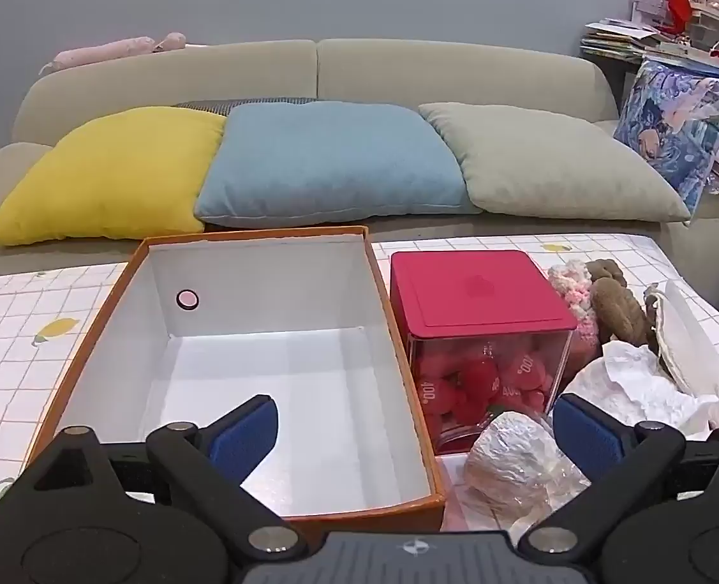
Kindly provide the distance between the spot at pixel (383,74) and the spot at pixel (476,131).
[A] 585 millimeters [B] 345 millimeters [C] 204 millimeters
A
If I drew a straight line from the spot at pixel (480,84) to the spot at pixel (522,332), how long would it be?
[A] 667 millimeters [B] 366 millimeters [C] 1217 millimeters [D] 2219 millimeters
C
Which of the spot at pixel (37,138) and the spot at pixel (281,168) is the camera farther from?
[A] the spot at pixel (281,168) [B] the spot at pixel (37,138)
B
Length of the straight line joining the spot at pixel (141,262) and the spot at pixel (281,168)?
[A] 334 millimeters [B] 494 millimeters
A
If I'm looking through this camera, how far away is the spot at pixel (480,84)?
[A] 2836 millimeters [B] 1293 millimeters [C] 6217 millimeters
B
